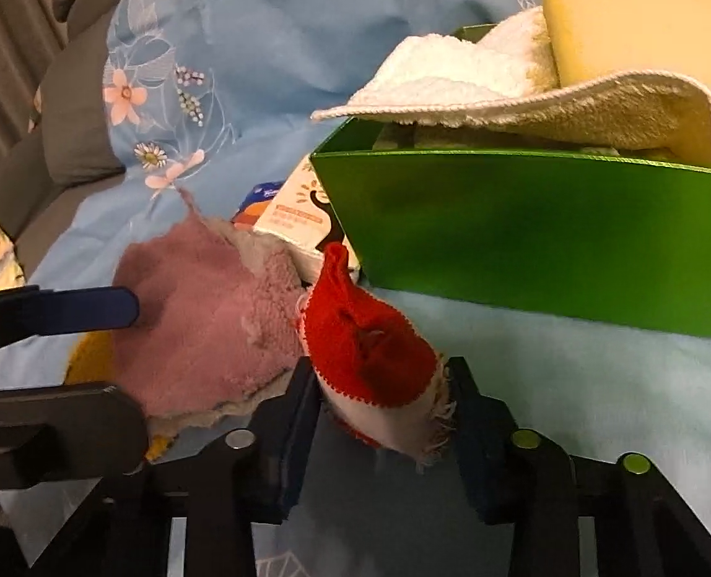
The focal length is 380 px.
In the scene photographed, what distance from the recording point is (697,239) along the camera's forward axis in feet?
0.244

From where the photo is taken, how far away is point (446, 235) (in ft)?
0.422

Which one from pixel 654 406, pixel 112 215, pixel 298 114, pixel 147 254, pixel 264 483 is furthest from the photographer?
pixel 112 215

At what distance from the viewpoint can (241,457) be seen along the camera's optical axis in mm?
74

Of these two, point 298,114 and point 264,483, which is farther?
point 298,114

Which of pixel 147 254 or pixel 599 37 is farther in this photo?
pixel 147 254

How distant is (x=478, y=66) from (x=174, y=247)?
7.27 inches

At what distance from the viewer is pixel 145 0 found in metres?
0.361

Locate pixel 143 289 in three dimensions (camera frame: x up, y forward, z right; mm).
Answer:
(-2, 188, -117)

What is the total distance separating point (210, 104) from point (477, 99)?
1.400 feet

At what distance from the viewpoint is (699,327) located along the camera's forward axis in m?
0.095

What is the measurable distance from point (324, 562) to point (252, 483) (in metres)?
0.058

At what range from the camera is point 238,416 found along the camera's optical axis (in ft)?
0.494

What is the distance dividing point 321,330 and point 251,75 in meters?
0.363

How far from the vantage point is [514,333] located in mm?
135

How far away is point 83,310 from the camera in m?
0.134

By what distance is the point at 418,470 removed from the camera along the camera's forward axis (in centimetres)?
11.5

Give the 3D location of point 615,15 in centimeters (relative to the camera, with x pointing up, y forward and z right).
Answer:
(8.9, 7.8, 8.4)

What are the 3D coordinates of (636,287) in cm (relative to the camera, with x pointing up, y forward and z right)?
(-0.1, 10.0, 9.1)

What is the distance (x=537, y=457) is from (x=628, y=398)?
60mm

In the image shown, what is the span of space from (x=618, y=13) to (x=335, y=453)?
182 millimetres

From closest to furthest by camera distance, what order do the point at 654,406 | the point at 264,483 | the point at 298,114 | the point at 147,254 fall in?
the point at 264,483 → the point at 654,406 → the point at 147,254 → the point at 298,114

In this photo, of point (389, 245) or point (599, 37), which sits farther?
point (389, 245)
